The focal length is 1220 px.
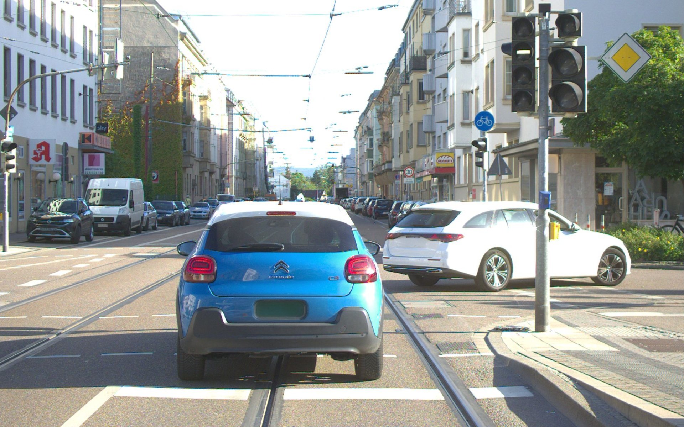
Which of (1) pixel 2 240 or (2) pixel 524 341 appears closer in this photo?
(2) pixel 524 341

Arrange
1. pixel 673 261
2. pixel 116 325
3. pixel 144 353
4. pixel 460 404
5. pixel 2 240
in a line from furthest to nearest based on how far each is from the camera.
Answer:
pixel 2 240 → pixel 673 261 → pixel 116 325 → pixel 144 353 → pixel 460 404

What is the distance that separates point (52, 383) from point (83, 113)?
52.1m

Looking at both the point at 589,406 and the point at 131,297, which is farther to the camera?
the point at 131,297

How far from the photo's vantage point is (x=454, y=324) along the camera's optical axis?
14.9 meters

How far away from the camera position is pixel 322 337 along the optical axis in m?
9.32

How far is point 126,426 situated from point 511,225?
1264 cm

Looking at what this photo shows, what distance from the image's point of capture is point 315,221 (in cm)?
983

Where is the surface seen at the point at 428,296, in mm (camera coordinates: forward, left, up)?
(19044, -1385, -1352)

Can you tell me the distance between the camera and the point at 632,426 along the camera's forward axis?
24.6 feet

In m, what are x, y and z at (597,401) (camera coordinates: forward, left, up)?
(8.30, -1.76, -1.30)

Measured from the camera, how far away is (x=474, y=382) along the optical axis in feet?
33.7

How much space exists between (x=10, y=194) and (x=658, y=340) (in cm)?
3100

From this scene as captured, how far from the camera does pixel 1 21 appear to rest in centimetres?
4182

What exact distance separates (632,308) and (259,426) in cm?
1047

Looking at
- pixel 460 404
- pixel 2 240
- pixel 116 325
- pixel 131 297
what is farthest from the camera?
pixel 2 240

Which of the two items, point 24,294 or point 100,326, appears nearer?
point 100,326

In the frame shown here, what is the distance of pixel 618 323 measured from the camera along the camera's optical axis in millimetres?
15266

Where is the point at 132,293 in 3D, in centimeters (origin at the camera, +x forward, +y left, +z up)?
(1968, 334, -136)

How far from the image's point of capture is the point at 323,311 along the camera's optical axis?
9.21 metres

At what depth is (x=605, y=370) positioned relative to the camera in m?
10.2

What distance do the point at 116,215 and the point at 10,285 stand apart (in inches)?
1186

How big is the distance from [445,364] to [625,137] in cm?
2115
